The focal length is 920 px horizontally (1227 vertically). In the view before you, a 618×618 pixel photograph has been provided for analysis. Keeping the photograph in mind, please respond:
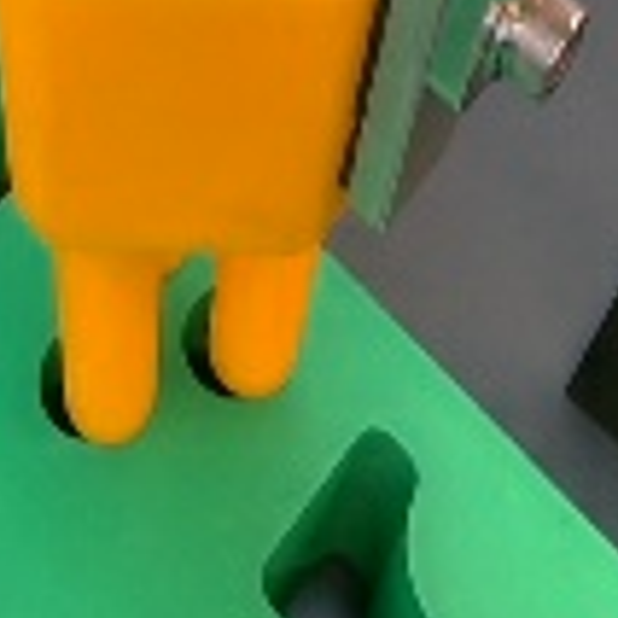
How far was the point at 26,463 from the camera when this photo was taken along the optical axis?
0.598 ft

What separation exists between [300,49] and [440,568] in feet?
0.33

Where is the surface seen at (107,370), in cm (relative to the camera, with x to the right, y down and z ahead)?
(-3.7, 0.8, 16.7)

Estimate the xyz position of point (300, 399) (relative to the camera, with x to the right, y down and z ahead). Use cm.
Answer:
(-0.2, 1.4, 19.9)

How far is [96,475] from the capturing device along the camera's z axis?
0.604 feet

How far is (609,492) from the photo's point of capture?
0.26 meters

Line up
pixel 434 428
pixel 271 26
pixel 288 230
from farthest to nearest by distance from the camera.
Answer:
pixel 434 428, pixel 288 230, pixel 271 26

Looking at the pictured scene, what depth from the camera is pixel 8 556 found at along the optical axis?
0.17 metres

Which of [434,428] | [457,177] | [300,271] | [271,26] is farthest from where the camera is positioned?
[457,177]

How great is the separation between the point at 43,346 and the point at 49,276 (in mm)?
14

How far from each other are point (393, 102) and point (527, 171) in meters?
0.20

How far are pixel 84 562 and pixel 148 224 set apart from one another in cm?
6.8

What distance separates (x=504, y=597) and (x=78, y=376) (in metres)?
0.09

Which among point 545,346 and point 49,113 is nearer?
point 49,113

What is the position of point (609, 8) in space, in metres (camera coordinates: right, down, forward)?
(0.108, -0.083, 0.344)

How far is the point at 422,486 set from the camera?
0.20 m

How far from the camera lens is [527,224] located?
295mm

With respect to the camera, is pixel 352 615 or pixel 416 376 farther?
pixel 352 615

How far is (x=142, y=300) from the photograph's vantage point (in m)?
0.16

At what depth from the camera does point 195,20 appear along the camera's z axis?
0.11m

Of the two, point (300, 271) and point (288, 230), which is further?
point (300, 271)

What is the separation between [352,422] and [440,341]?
3.09 inches

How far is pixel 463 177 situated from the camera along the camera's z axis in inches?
11.80
